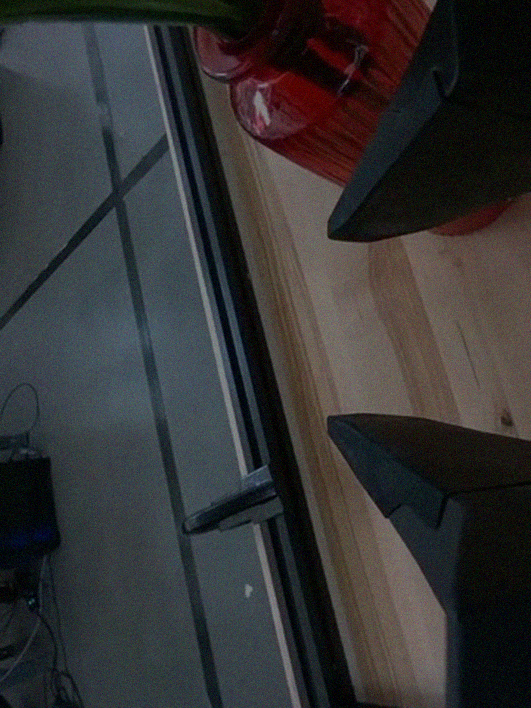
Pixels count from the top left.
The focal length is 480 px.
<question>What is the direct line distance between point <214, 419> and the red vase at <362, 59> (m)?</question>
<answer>1.531 metres.</answer>
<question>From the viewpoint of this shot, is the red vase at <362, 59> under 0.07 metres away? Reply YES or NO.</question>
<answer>NO.</answer>
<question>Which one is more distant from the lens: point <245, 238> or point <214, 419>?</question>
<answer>Point <214, 419>.</answer>
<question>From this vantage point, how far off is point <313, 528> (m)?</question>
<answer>0.251 metres.</answer>
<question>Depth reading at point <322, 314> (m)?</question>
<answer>0.252 metres.</answer>
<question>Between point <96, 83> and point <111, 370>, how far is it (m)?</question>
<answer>1.316 metres.</answer>
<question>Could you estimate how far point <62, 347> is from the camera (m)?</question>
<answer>2.366 metres.</answer>
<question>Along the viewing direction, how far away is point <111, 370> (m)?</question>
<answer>2.059 metres.</answer>
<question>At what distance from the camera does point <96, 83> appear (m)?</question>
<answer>2.194 metres.</answer>
